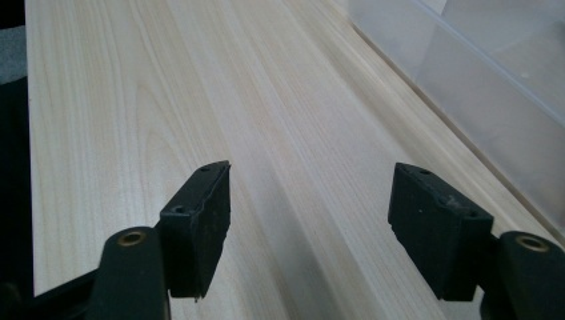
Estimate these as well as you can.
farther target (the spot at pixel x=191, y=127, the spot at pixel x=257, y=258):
the spot at pixel x=191, y=127
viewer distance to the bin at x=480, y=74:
12.2 cm
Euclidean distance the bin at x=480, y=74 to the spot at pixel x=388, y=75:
6.5 cm
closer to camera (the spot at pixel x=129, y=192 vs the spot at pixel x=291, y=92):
the spot at pixel x=129, y=192
